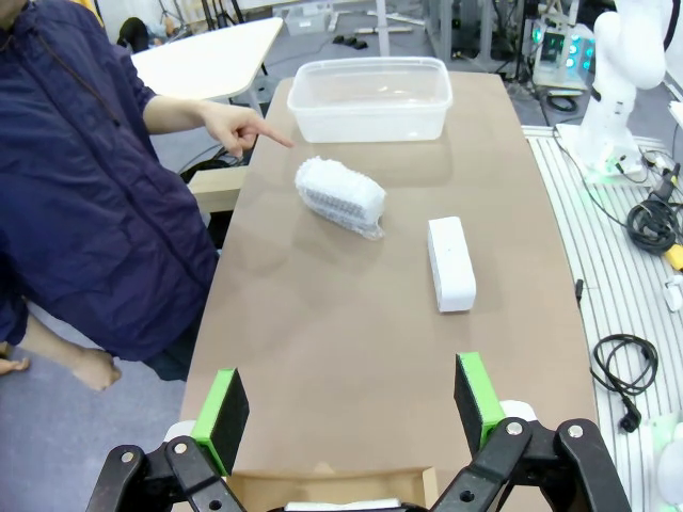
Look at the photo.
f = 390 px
Prompt: What is the distance between the camera and the spot at pixel (526, 112)?
A: 312.8 cm
B: 212.3 cm
Response: B

Prompt: What is the depth value of the spot at pixel (217, 184)?
A: 1193.0 cm
B: 176.8 cm
C: 334.1 cm
D: 631.3 cm
Response: B

Prompt: Report the depth value at the spot at pixel (254, 163).
A: 149.7 cm
B: 78.7 cm
C: 284.5 cm
Response: B

Prompt: At what distance from the camera does the spot at pixel (402, 148) appear?
A: 76.3 cm
B: 135.5 cm
C: 42.9 cm
D: 240.8 cm
Response: A

